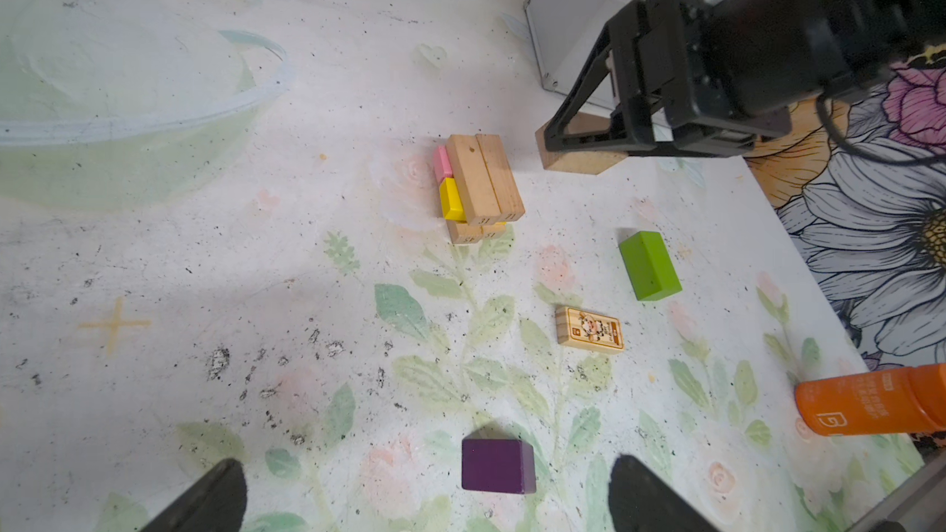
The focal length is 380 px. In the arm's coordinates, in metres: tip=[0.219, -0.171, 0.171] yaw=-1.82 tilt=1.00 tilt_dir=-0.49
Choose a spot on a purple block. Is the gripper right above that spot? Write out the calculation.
Purple block: at (498, 465)
Where the gripper would land: (334, 483)
Gap right in the picture ≈ 0.102 m
Gap up in the picture ≈ 0.008 m
Picture right, in the arm's axes = (cos(yaw), sin(yaw)) = (cos(-1.82), sin(-1.82)) = (-0.247, -0.969)
Picture up, in the arm's axes = (-sin(yaw), cos(yaw)) = (0.969, -0.247)
Move = gap right * picture right + gap up * picture up = 0.102 * (-0.247, -0.969) + 0.008 * (0.969, -0.247) = (-0.017, -0.101) m
Target = tip + move = (0.219, -0.171) + (-0.017, -0.101) = (0.202, -0.272) m
Distance to move = sqrt((-0.017)^2 + (-0.101)^2) = 0.102 m
Lined up (within 0.02 m)? 0.102 >= 0.02, so no
